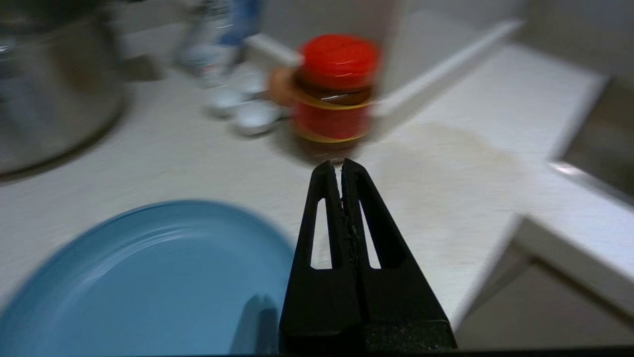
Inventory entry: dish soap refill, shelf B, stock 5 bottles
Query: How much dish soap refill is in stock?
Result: 5 bottles
Query: What's the range from the camera to the red-lidded jar at (337, 94)?
Result: 28.4 cm.
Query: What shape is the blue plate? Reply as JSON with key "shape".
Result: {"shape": "round"}
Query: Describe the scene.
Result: A black gripper reaches over a pale countertop, with a blue plate at the lower left and part of a metal pot at the upper left. Farther back are a jar with a red lid and some small white objects beside it. Much of the background is blurry.
